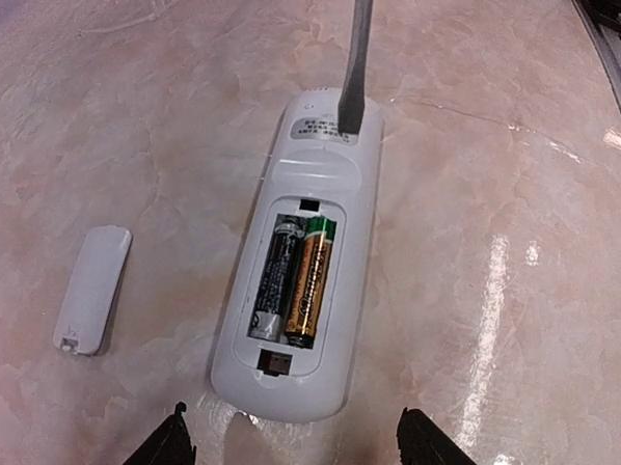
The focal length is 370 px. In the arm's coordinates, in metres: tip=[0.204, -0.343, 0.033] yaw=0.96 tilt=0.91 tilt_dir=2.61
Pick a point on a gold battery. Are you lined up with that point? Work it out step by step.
Gold battery: at (320, 236)
Where the gripper would land, going straight down: (299, 429)
Offset right in the picture ≈ 0.010 m
Offset up in the picture ≈ 0.063 m
Picture right, in the arm's axes = (cos(yaw), sin(yaw)) = (cos(0.96), sin(0.96)) = (0.574, 0.819)
Picture up, in the arm's axes = (-sin(yaw), cos(yaw)) = (-0.819, 0.574)
Move = offset right · picture right + offset up · picture up = 0.010 · (0.574, 0.819) + 0.063 · (-0.819, 0.574) = (-0.046, 0.044) m
Target = tip + move = (0.204, -0.343) + (-0.046, 0.044) = (0.158, -0.299) m
Length of the move = √((-0.046)² + 0.044²) = 0.064 m
Lined up (within 0.02 m)? 0.064 ≥ 0.02, so no
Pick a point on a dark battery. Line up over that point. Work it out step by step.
Dark battery: at (273, 296)
Where the gripper would land, going straight down: (299, 429)
Offset right in the picture ≈ -0.007 m
Offset up in the picture ≈ 0.043 m
Picture right, in the arm's axes = (cos(yaw), sin(yaw)) = (cos(0.96), sin(0.96)) = (0.574, 0.819)
Picture up, in the arm's axes = (-sin(yaw), cos(yaw)) = (-0.819, 0.574)
Move = offset right · picture right + offset up · picture up = -0.007 · (0.574, 0.819) + 0.043 · (-0.819, 0.574) = (-0.039, 0.019) m
Target = tip + move = (0.204, -0.343) + (-0.039, 0.019) = (0.165, -0.324) m
Length of the move = √((-0.039)² + 0.019²) = 0.043 m
Lined up before moving (within 0.02 m)? 0.043 ≥ 0.02, so no
